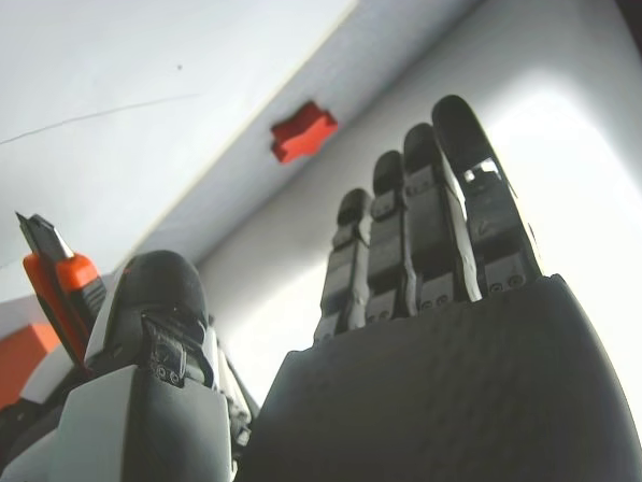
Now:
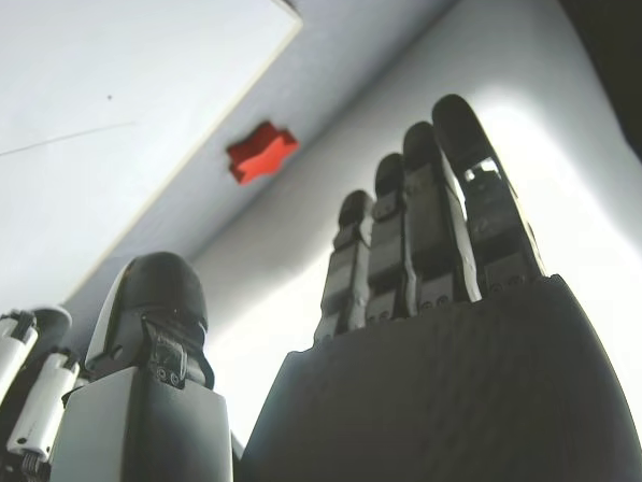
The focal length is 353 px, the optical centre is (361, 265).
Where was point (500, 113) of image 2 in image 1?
[543, 97]
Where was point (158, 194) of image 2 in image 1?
[207, 169]
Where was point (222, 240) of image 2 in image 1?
[256, 220]
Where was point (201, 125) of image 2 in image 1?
[253, 102]
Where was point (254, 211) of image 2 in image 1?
[289, 192]
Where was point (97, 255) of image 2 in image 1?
[146, 227]
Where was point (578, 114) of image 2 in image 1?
[622, 101]
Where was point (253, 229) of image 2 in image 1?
[287, 210]
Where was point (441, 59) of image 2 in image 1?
[484, 42]
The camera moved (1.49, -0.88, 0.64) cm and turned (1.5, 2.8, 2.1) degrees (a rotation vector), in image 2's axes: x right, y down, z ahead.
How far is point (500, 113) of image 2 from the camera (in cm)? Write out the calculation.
Match in image 1: (543, 97)
Lens distortion: small
With the camera's turn undone = (543, 97) rotated by (-1.5, -2.8, -2.1) degrees = (514, 106)
Parallax in x = 514 - 500 = 14 px
Pixels from centre = 514 - 361 = 153 px
Depth = (focal length × move right - pixels from centre × move ahead) / parallax = (353 × 1.49 - 153 × 0.64) / 14 = (525.97 - 97.92) / 14 = 428.05 / 14 = 30.6 cm
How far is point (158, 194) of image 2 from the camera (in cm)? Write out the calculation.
Match in image 1: (207, 169)
Lens distortion: small
With the camera's turn undone = (207, 169) rotated by (-1.5, -2.8, -2.1) degrees = (184, 183)
Parallax in x = 184 - 158 = 26 px
Pixels from centre = 184 - 361 = -177 px
Depth = (focal length × move right - pixels from centre × move ahead) / parallax = (353 × 1.49 - (-177) × 0.64) / 26 = (525.97 - (-113.28)) / 26 = 639.25 / 26 = 24.6 cm
